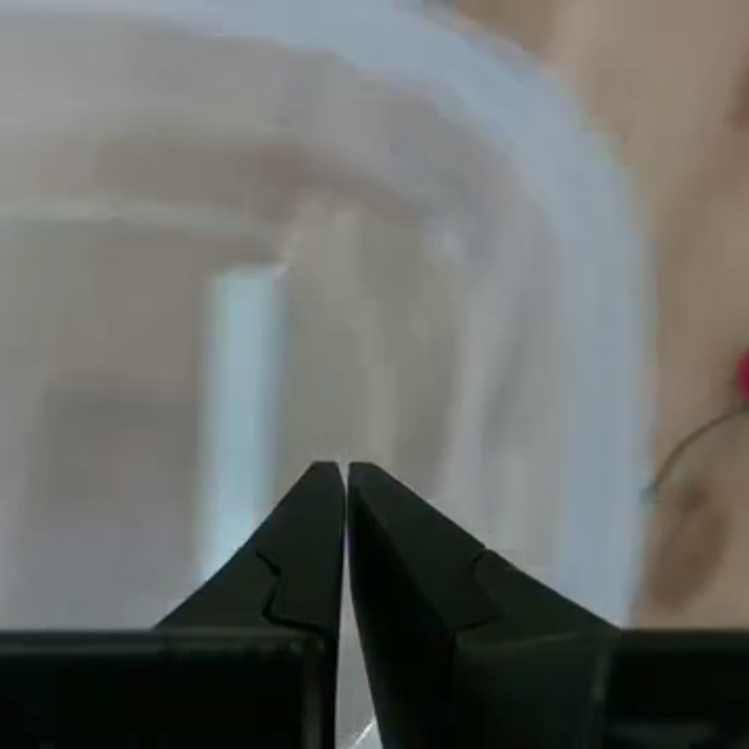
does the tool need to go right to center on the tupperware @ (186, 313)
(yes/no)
No

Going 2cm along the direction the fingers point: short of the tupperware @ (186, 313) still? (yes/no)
Yes

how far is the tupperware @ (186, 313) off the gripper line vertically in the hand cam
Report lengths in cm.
1.9cm up

